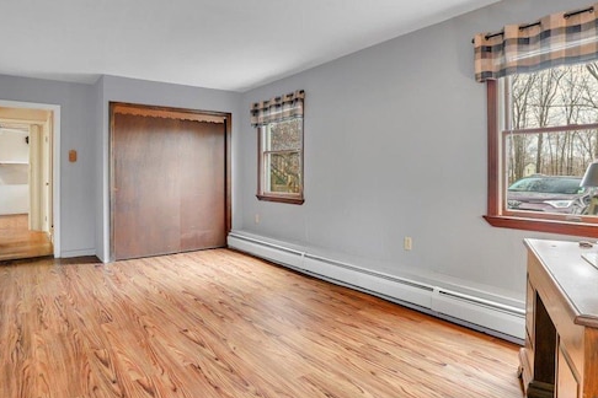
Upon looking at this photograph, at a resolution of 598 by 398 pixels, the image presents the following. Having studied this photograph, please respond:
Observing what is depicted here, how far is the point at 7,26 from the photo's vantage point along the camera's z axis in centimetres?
304

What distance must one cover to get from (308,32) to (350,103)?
92 cm

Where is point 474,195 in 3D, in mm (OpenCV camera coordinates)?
(1350, -26, 3112)

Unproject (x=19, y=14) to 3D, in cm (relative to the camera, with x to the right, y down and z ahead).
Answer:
(-225, -149, 283)

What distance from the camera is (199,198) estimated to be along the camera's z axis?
560cm

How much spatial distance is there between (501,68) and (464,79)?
0.96 feet

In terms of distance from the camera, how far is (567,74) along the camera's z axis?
2751 mm

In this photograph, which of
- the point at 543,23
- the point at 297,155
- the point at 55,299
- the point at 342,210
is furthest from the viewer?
the point at 297,155

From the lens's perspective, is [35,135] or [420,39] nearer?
[420,39]

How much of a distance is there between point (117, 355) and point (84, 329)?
0.56 m

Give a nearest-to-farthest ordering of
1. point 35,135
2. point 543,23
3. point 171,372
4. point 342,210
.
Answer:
point 171,372, point 543,23, point 342,210, point 35,135

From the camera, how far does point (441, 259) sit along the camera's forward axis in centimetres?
333

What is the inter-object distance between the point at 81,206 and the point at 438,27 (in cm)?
480

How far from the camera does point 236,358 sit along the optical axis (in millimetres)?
2384

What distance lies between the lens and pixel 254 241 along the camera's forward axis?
17.2 ft

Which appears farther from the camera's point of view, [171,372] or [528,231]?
[528,231]

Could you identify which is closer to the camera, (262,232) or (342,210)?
(342,210)

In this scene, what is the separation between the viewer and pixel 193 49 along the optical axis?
3808 mm

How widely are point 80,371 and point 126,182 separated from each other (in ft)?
10.5

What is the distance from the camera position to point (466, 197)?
10.4 ft

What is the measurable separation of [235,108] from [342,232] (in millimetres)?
2831

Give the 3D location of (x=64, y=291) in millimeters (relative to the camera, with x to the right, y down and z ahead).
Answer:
(-2309, 914, 3554)

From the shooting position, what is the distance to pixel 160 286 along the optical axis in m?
3.80
